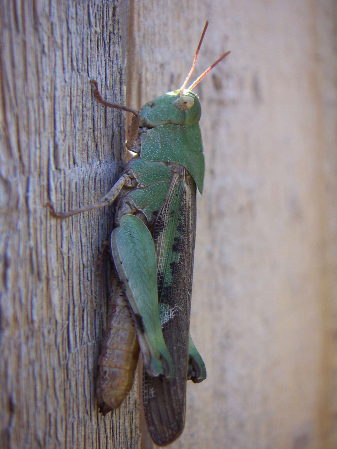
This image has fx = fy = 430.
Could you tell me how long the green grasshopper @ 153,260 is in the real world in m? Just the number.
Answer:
0.04
